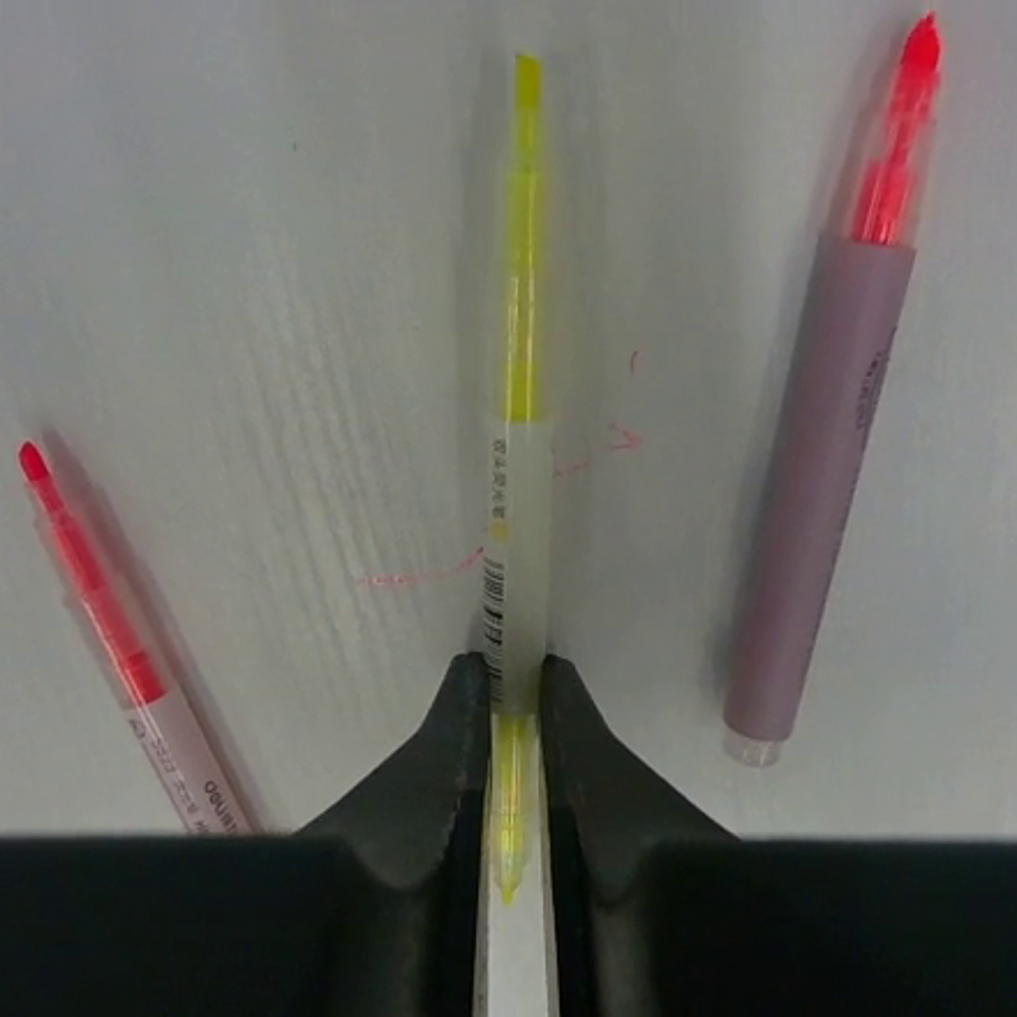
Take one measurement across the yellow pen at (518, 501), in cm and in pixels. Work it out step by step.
Physical size ~ 13.8 cm
Edges: (505, 900), (534, 61)
Size in pixels = sqrt((534 - 505)**2 + (900 - 61)**2) = 840 px
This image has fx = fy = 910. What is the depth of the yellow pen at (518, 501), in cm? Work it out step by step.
Distance = focal length * physical size / size in pixels = 910 * 13.8 / 840 = 14.9 cm
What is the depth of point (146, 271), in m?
0.131
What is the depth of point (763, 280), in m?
0.126
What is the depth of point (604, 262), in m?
0.127
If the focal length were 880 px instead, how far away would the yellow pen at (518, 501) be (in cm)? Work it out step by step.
Distance = focal length * physical size / size in pixels = 880 * 13.8 / 840 = 14.5 cm
